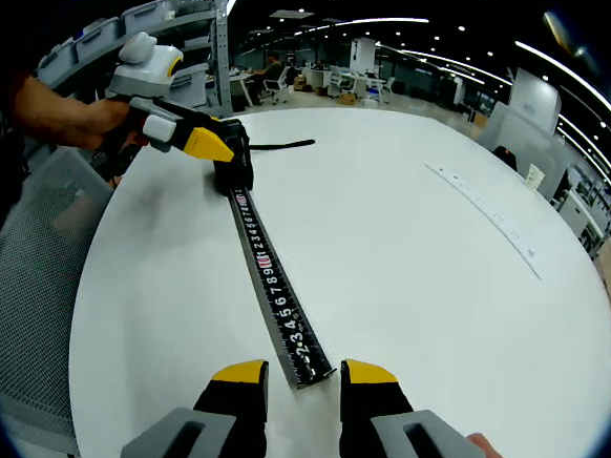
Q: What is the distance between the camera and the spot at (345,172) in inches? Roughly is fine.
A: I'd estimate 13 inches.
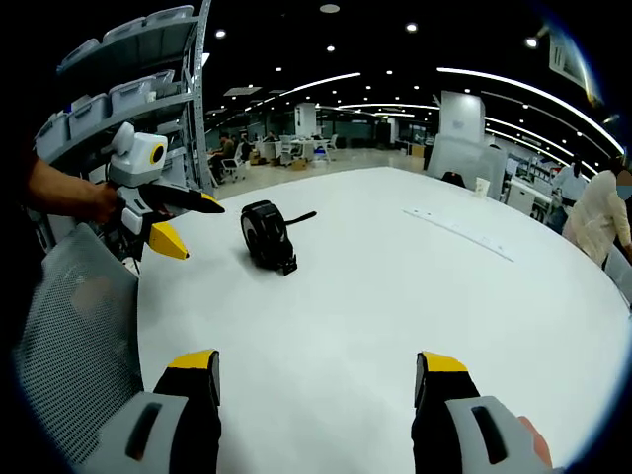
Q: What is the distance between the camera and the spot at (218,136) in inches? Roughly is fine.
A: I'd estimate 187 inches.
